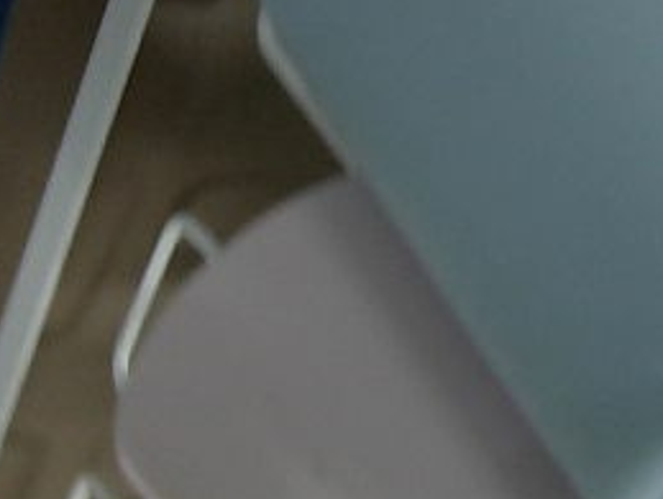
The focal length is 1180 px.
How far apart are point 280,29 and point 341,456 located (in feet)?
0.185

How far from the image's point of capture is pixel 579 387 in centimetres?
13.0

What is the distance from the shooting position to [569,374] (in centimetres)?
13.1

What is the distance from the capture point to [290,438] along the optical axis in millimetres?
157

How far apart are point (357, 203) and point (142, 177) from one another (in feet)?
0.369

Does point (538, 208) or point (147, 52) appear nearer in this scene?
point (538, 208)

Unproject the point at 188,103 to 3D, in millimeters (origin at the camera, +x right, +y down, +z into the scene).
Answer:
(-30, -31, 257)

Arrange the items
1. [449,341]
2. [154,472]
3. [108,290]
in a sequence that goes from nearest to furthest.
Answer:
[449,341] → [154,472] → [108,290]

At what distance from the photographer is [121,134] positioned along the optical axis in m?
0.254

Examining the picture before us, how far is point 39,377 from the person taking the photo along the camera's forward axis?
276mm

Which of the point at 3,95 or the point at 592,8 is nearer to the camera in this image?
the point at 592,8

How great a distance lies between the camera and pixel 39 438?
285mm

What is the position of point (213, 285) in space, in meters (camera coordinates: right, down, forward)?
(-0.016, 0.005, 0.166)

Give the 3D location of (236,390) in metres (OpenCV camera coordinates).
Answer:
(-0.012, 0.019, 0.163)

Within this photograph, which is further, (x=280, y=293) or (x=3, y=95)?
(x=3, y=95)

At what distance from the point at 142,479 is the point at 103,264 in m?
0.097

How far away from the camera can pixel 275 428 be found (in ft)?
0.520

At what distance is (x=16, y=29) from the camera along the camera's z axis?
233 millimetres

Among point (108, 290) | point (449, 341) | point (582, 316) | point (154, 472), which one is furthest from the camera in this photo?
point (108, 290)

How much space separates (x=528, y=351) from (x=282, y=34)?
0.055m

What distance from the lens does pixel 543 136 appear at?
13.3 cm
